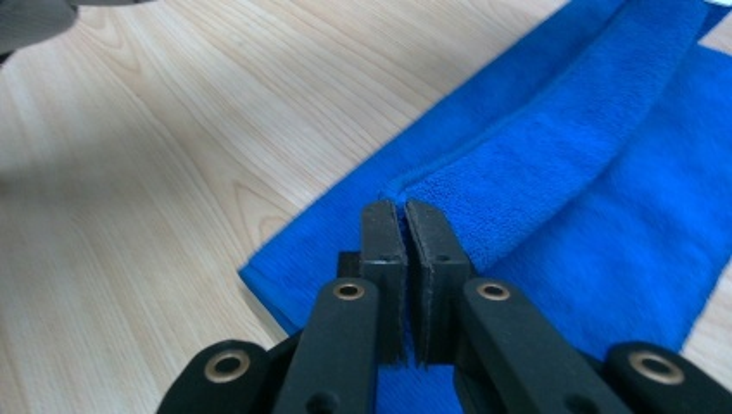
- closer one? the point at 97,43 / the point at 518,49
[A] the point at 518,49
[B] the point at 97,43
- A
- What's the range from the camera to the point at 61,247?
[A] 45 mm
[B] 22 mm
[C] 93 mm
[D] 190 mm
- D
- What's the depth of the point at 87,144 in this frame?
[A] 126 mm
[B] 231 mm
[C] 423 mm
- B
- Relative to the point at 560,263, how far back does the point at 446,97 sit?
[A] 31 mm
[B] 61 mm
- B
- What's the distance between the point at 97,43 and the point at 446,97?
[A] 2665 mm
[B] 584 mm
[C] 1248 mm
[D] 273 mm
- D
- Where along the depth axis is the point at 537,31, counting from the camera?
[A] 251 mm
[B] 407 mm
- A
